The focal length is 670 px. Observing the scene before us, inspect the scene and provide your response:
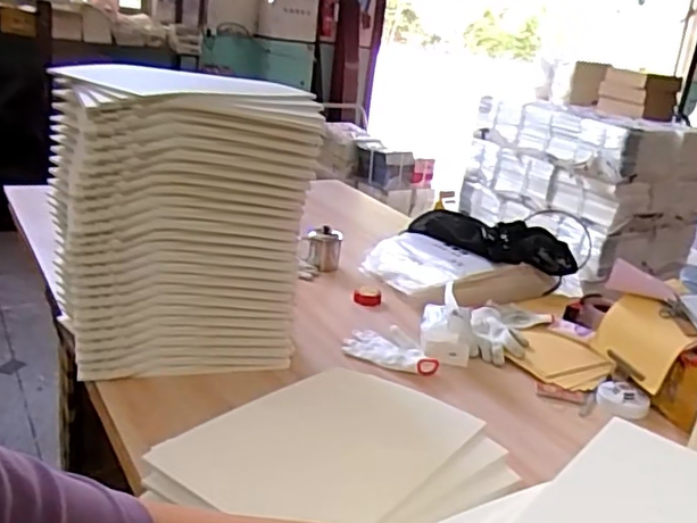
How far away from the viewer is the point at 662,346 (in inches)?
52.27

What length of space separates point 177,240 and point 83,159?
0.663 ft

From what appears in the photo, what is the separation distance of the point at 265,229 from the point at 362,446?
1.495 feet

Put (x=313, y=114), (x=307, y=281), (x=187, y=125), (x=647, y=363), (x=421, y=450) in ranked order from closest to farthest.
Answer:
(x=421, y=450) < (x=187, y=125) < (x=313, y=114) < (x=647, y=363) < (x=307, y=281)

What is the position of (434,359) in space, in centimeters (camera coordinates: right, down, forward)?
(17.7, 20.1, 137.3)

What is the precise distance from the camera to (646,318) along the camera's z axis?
4.494 ft

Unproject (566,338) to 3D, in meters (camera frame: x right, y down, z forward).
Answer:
(0.512, 0.180, 1.570)

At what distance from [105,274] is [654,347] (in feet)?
3.45

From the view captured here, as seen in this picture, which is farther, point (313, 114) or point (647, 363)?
point (647, 363)

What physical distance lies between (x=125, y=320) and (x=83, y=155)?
304mm

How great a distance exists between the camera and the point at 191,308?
47.95 inches

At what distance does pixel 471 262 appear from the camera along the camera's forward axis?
5.848 ft

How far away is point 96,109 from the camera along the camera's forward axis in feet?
3.37

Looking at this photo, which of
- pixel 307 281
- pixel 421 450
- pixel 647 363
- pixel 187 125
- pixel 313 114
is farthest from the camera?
pixel 307 281

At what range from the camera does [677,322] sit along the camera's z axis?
52.50 inches

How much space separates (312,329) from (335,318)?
0.402 ft

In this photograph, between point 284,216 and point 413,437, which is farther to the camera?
point 284,216

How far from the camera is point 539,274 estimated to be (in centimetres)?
176.2

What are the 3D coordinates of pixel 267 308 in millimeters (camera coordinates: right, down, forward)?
(-154, 90, 1291)

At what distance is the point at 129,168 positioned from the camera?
104.7 centimetres

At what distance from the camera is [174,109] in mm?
1044

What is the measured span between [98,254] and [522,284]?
1079 mm

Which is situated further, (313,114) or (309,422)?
(313,114)
